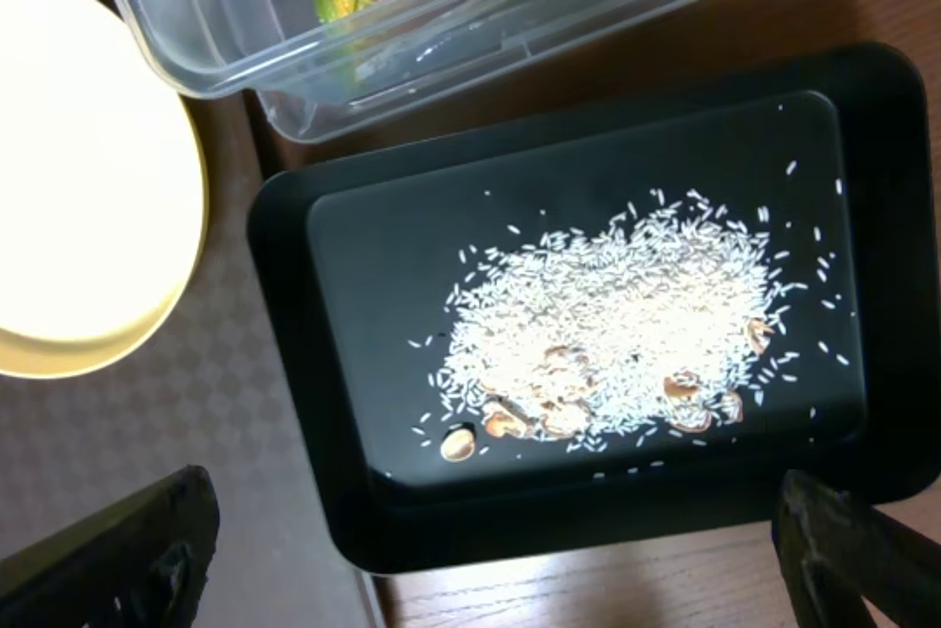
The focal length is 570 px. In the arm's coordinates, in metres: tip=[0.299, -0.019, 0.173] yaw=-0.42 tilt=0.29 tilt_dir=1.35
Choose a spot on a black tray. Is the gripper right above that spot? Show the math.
Black tray: pixel (363, 224)
Where the gripper would land: (511, 330)
Offset right in the picture ≈ -0.071 m
Offset up in the picture ≈ 0.051 m
Picture right, in the arm's axes = (cos(yaw), sin(yaw)) = (cos(-0.42), sin(-0.42)) = (0.913, -0.408)
Picture up, in the arm's axes = (-sin(yaw), cos(yaw)) = (0.408, 0.913)
Move = offset right × picture right + offset up × picture up = -0.071 × (0.913, -0.408) + 0.051 × (0.408, 0.913) = (-0.044, 0.076) m
Target = tip + move = (0.299, -0.019) + (-0.044, 0.076) = (0.255, 0.057) m
Distance to move = √((-0.044)² + 0.076²) = 0.088 m
Lined up (within 0.02 m)? 0.088 ≥ 0.02, so no
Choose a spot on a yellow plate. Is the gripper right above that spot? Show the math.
Yellow plate: pixel (72, 180)
Where the gripper would land: (511, 330)
Offset right in the picture ≈ -0.215 m
Offset up in the picture ≈ 0.072 m
Picture right, in the arm's axes = (cos(yaw), sin(yaw)) = (cos(-0.42), sin(-0.42)) = (0.913, -0.408)
Picture up, in the arm's axes = (-sin(yaw), cos(yaw)) = (0.408, 0.913)
Move = offset right × picture right + offset up × picture up = -0.215 × (0.913, -0.408) + 0.072 × (0.408, 0.913) = (-0.167, 0.153) m
Target = tip + move = (0.299, -0.019) + (-0.167, 0.153) = (0.132, 0.134) m
Distance to move = √((-0.167)² + 0.153²) = 0.226 m
Lined up (within 0.02 m)? 0.226 ≥ 0.02, so no
